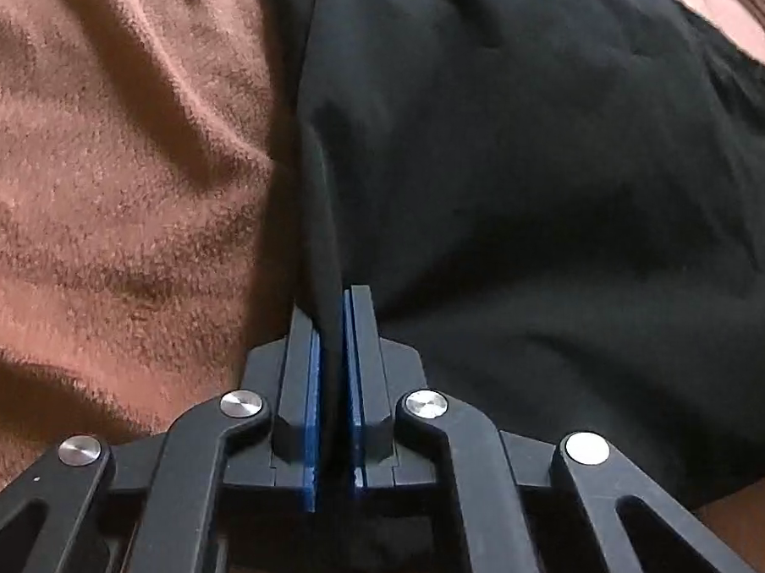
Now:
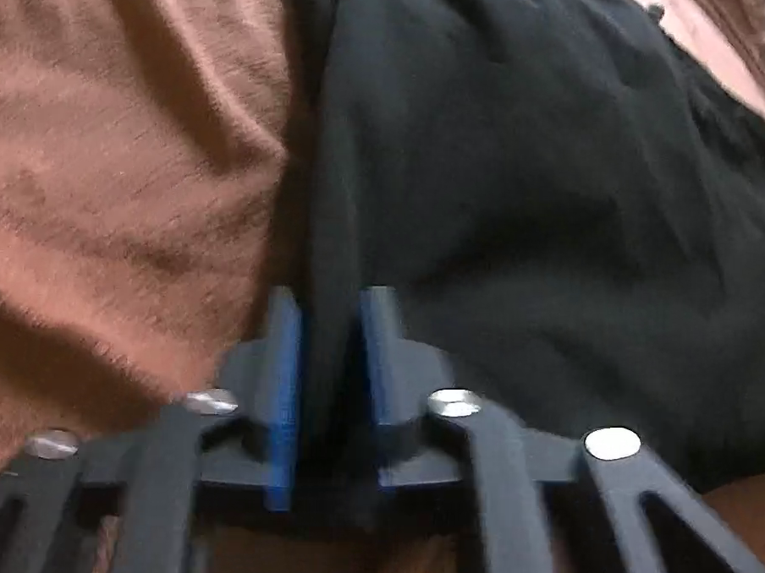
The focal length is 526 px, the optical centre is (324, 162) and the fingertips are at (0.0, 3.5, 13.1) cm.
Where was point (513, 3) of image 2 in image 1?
out of view
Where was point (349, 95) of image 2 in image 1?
[329, 96]
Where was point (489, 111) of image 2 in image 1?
[483, 100]
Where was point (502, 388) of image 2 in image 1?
[498, 394]
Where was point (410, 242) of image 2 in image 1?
[402, 243]
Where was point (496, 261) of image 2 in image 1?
[500, 259]
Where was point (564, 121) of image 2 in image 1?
[567, 102]
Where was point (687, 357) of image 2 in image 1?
[722, 345]
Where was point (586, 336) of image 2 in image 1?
[608, 336]
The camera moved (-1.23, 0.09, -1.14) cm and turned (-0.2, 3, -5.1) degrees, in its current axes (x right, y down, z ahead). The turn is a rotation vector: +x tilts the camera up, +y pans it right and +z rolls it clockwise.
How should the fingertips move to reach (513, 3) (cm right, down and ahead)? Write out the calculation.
Match in image 1: out of view, so can't triangulate
Depth ≈ 21.4 cm
Right of the camera ≈ 8.4 cm
Down from the camera ≈ -7.0 cm
Offset = (right, down, depth) - fingertips = (8.4, -7.0, 21.4) - (0.0, 3.5, 13.1) = (8.4, -10.5, 8.3) cm
Would closing now pinch that exact spot? no
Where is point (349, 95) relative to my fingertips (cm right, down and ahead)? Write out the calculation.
Match in image 1: (329, 96)
Lens distortion: small
Without the rotation = (329, 96) rotated by (0.2, -3, 5.1) degrees = (307, 94)
Disparity in x = 307 - 349 = -42 px
Pixels from centre = 307 - 324 = -17 px
Depth = (focal length × move right - pixels from centre × move ahead) / disparity = (526 × (-1.23) - (-17) × (-1.14)) / (-42) = (-646.98 - 19.38) / (-42) = -666.36 / (-42) = 15.9 cm
Right of the camera = (x - centre x) × depth / focal length = (349 - 324) × 15.9 / 526 = 0.8 cm
Down from the camera = (y - centre y) × depth / focal length = (95 - 162) × 15.9 / 526 = -2.0 cm
Offset = (right, down, depth) - fingertips = (0.8, -2.0, 15.9) - (0.0, 3.5, 13.1) = (0.8, -5.5, 2.8) cm
Would closing now pinch that exact spot? no
